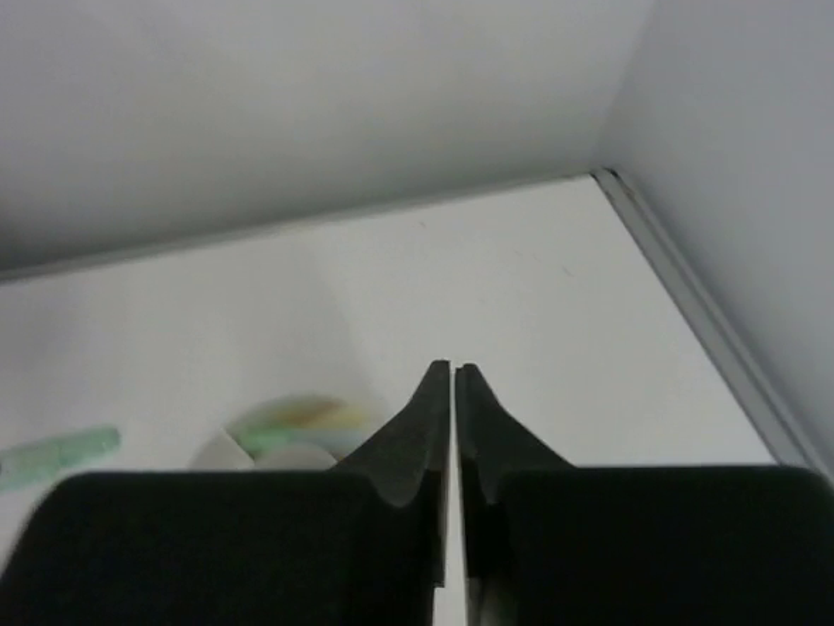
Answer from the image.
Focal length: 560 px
<question>I need the bowl blurred at pixel (290, 427) lined up with the gripper without moving the gripper. Should I move it left or right, as it appears in the image?</question>
<answer>right</answer>
<question>When the bowl blurred at pixel (290, 427) is moved to the green stick at pixel (57, 458), does it go right or left in the photo?</question>
<answer>left</answer>
